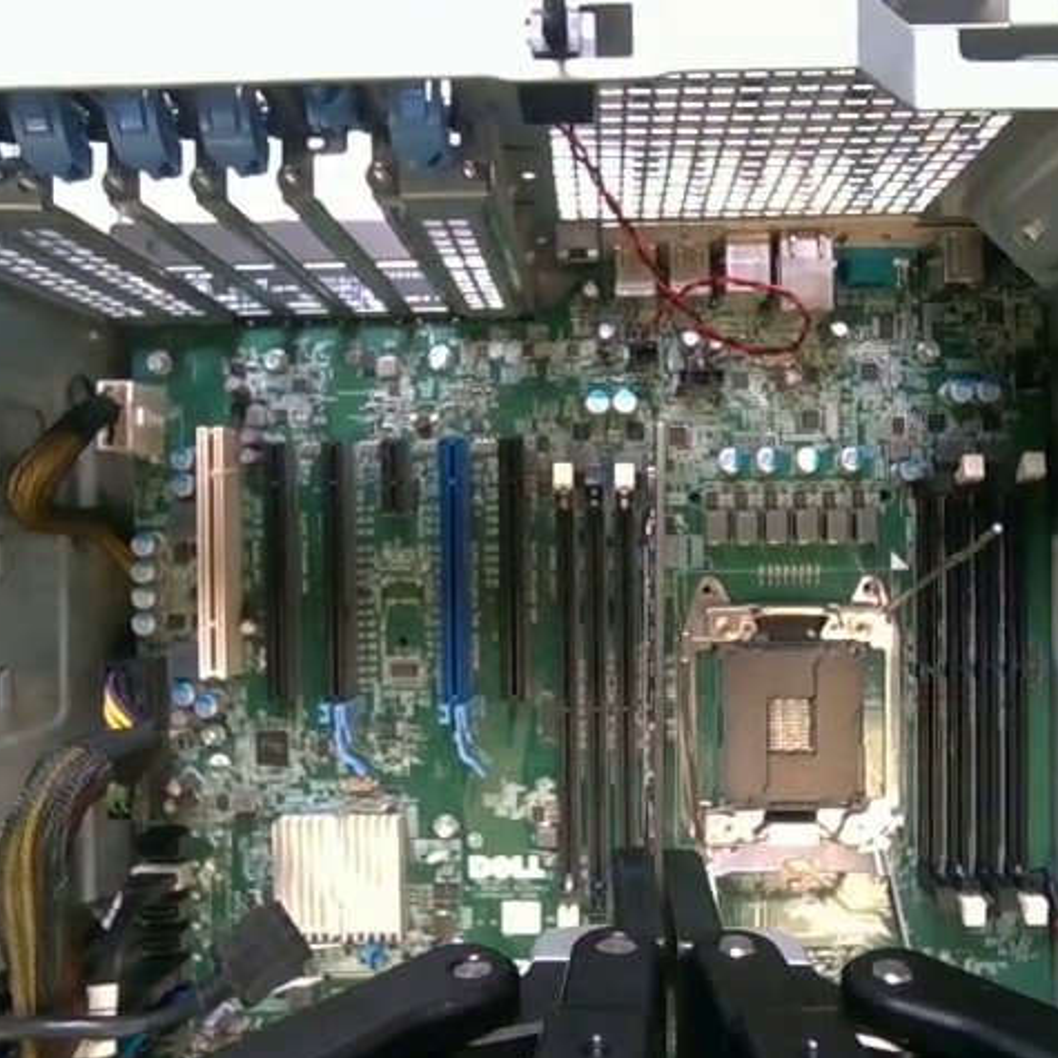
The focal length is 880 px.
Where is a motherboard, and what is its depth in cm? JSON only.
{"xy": [506, 602], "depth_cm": 30.4}
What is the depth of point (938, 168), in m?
0.235
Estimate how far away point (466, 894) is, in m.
0.311
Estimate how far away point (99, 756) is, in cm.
23.9
